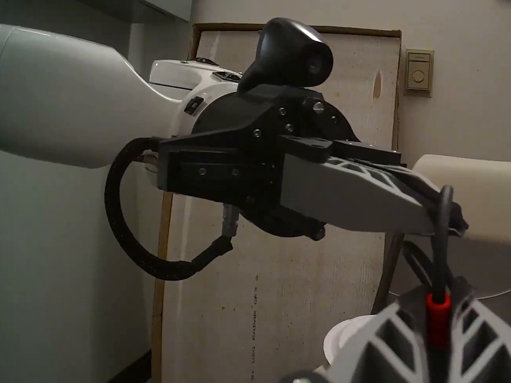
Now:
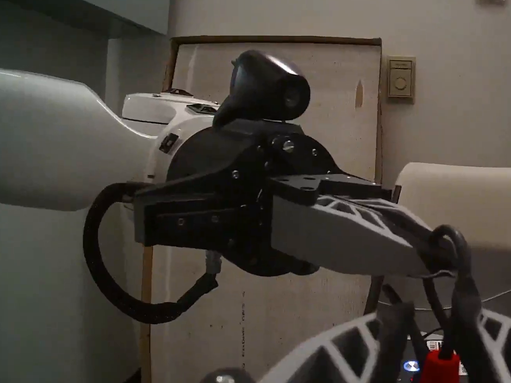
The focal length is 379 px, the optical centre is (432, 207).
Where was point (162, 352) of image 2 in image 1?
[173, 334]
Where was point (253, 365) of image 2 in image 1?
[263, 349]
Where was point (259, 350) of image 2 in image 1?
[270, 335]
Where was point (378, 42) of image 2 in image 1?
[398, 34]
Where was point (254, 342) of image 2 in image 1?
[265, 326]
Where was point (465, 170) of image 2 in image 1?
[480, 164]
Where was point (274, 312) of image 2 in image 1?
[286, 297]
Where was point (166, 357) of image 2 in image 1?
[177, 338]
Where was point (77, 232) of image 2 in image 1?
[94, 212]
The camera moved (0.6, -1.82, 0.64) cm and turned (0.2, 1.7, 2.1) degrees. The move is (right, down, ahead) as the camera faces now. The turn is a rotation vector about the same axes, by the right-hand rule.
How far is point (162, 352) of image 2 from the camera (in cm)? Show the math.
In image 1: (173, 334)
Lens distortion: too large to triangulate
Depth ≈ 91.9 cm
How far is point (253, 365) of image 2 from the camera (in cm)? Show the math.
In image 1: (263, 349)
Lens distortion: too large to triangulate
Depth ≈ 94.2 cm
